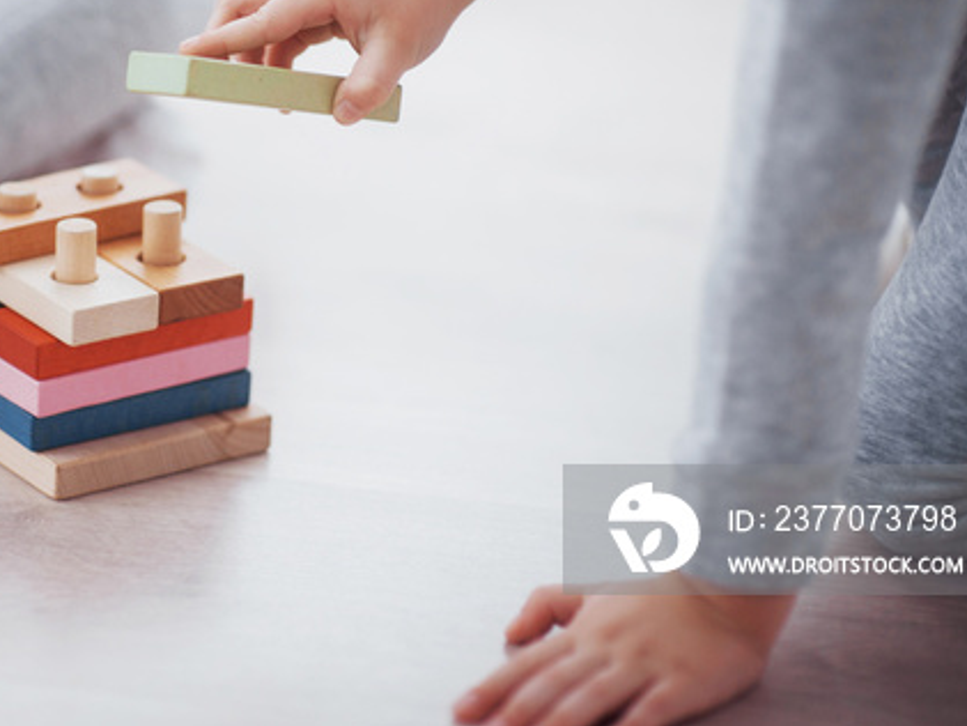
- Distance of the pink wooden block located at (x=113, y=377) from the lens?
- It's roughly 107.3 cm from the lens.
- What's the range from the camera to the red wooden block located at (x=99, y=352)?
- It's roughly 106.2 cm from the lens.
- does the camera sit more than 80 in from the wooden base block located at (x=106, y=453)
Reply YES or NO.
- NO
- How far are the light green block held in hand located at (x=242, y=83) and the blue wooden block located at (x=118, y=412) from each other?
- I'd say 16.7 cm.
